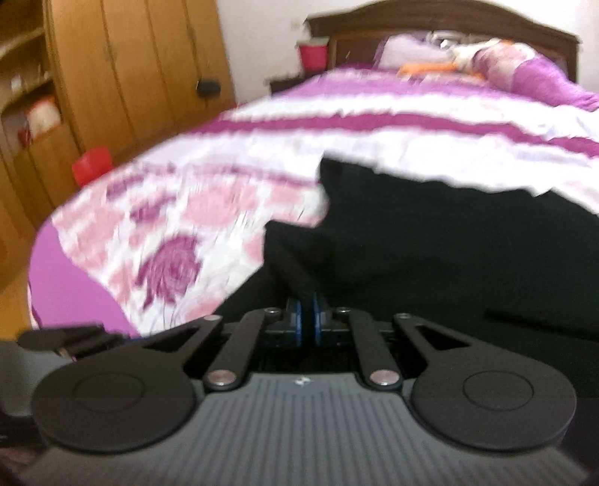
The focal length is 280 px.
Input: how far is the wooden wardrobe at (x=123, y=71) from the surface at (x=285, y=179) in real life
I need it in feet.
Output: 6.5 feet.
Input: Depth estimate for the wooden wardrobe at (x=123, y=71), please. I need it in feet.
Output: 4.8 feet.
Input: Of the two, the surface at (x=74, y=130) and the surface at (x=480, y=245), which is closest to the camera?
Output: The surface at (x=480, y=245).
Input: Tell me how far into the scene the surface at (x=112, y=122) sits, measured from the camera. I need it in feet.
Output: 5.0 feet.
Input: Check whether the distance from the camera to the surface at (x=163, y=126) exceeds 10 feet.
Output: No.
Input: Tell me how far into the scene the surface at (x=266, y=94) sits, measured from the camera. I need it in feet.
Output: 7.9 feet.
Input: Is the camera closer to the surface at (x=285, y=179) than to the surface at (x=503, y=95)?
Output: Yes.
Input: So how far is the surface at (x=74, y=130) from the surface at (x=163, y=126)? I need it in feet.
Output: 2.5 feet.
